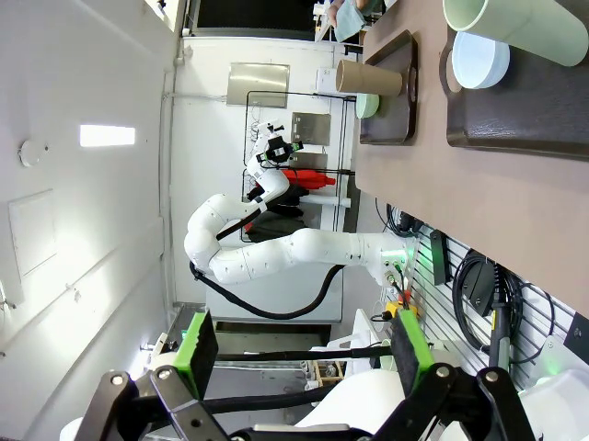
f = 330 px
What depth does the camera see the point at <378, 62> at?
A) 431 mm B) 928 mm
B) 928 mm
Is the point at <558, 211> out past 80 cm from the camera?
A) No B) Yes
A) No
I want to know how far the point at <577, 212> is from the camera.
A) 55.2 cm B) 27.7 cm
B) 27.7 cm
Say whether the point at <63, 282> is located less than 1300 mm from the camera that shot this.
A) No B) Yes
A) No
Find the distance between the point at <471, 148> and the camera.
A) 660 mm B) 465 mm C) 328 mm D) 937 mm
B) 465 mm
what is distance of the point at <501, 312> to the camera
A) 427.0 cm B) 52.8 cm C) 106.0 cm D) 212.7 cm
B) 52.8 cm
